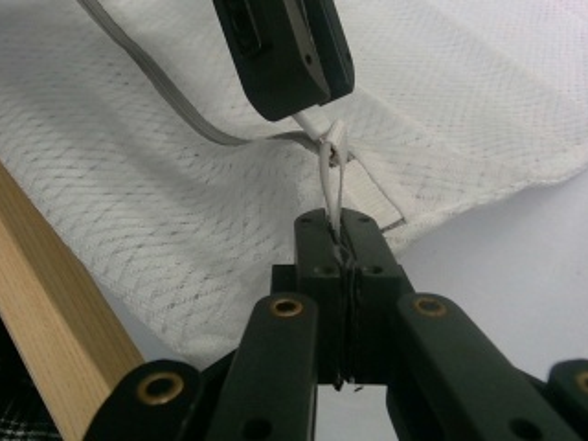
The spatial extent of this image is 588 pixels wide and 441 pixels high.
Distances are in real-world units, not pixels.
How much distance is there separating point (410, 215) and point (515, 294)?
0.063 m

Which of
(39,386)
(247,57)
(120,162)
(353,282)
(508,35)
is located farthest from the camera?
(508,35)

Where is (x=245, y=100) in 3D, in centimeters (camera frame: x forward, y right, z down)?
(21.1, -2.6, -6.4)

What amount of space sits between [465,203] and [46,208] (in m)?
0.189

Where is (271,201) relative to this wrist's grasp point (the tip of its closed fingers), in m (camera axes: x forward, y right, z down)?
(0.059, -0.019, -0.015)

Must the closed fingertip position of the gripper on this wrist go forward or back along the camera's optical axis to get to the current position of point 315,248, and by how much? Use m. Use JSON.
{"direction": "back", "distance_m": 0.022}

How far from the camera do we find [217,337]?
13.3 cm

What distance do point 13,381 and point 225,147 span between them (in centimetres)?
16.0

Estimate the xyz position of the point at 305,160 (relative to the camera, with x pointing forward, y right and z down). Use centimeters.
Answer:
(17.1, 0.5, -2.6)

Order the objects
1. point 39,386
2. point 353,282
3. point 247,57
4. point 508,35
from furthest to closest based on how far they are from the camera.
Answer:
1. point 508,35
2. point 39,386
3. point 247,57
4. point 353,282

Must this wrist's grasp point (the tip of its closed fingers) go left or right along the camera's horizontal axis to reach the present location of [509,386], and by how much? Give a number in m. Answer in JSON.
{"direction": "right", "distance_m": 0.019}

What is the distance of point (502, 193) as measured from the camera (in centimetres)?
20.2

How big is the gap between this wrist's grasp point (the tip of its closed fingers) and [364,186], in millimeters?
81

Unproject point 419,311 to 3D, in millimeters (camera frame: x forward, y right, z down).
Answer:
(70, 22, 16)

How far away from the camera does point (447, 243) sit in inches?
7.62

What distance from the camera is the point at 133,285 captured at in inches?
5.75

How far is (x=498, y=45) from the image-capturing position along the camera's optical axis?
29.0cm

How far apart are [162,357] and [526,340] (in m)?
0.154

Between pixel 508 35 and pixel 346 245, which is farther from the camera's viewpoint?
pixel 508 35

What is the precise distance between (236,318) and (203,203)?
61 mm

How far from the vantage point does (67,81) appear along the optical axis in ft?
0.679

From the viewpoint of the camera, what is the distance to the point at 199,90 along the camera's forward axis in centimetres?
21.0

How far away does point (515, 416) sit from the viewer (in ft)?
0.157

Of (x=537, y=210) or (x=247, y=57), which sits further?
(x=537, y=210)

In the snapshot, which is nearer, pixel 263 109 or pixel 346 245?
pixel 346 245

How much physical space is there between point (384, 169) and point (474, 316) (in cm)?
8.0

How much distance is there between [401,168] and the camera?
0.660 ft
